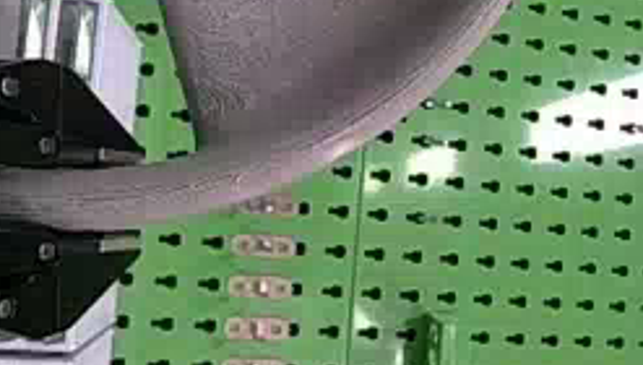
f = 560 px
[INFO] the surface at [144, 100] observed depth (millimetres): 683
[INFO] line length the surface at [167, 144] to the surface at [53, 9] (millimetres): 200
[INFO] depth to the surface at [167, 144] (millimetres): 683
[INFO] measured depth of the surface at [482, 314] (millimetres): 709
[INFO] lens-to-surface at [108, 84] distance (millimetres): 564
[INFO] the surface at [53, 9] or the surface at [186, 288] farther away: surface at [186, 288]
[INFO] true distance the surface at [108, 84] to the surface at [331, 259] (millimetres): 317
